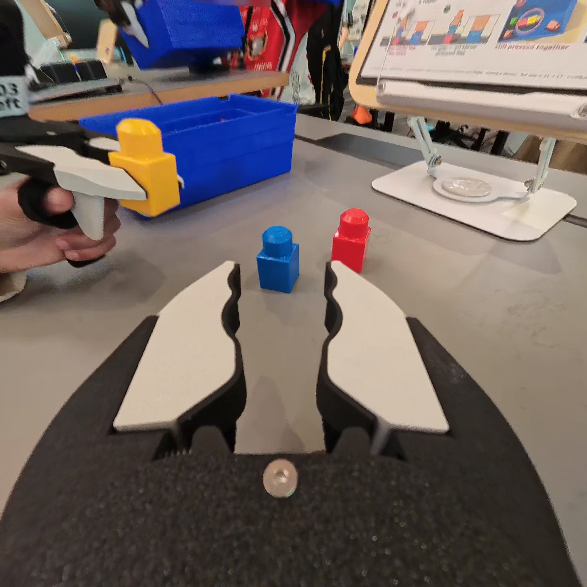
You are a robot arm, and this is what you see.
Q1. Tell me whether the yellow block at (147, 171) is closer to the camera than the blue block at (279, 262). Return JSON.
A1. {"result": true}

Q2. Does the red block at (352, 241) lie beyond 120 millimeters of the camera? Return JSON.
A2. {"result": true}

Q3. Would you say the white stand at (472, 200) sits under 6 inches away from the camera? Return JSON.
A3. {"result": false}

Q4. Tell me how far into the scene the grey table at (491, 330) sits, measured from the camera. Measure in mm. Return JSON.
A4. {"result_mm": 232}

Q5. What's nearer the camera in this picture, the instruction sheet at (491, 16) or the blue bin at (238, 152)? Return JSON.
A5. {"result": "instruction sheet"}

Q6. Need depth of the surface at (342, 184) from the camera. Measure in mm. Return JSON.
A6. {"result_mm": 451}

